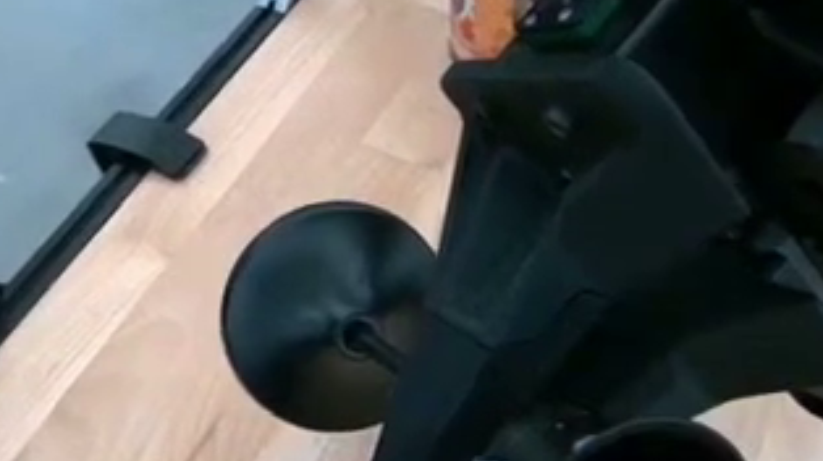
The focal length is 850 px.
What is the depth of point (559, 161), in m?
0.136
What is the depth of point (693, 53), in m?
0.117
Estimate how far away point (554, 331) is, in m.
0.131
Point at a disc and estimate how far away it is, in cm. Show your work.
Position in the image: (331, 276)
Opposite edges: (291, 423), (350, 203)
Span in the image = sqrt((350 - 291)^2 + (423 - 203)^2) = 228 px
Real span ≈ 5.9 cm
Depth = focal length * real span / span in the image = 850 * 5.9 / 228 = 22.0 cm
